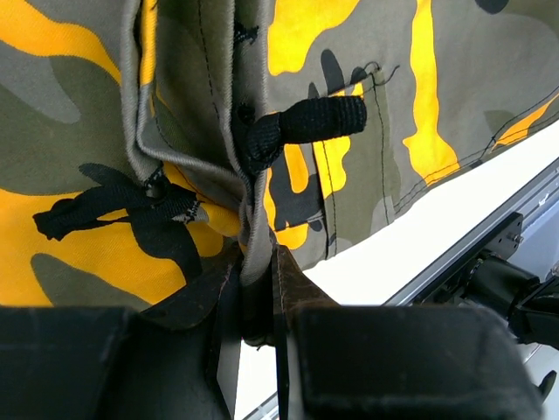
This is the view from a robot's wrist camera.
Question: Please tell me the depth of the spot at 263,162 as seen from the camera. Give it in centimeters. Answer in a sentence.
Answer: The spot at 263,162 has a depth from the camera of 11.0 centimeters.

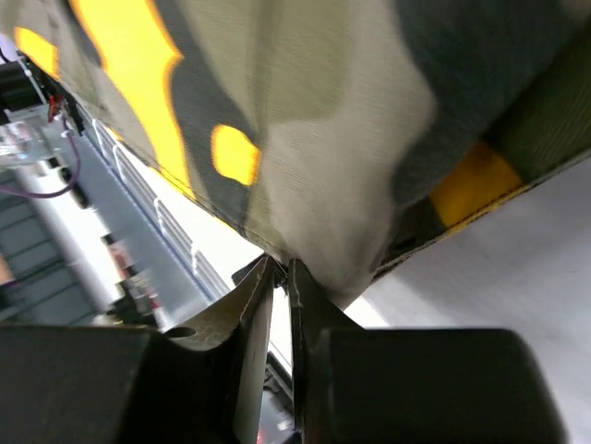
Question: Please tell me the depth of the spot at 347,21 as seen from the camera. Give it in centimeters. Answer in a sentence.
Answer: The spot at 347,21 has a depth from the camera of 6.4 centimeters.

